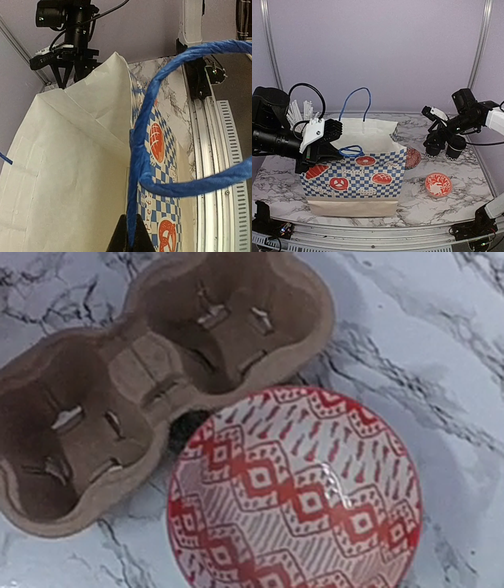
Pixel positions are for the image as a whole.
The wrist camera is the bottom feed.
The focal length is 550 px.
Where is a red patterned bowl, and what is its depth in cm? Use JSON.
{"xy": [291, 510], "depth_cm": 29.2}
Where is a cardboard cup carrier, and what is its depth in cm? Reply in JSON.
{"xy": [156, 371], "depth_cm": 28.8}
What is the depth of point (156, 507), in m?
0.303
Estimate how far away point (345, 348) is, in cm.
33.2
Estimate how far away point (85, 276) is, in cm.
35.4
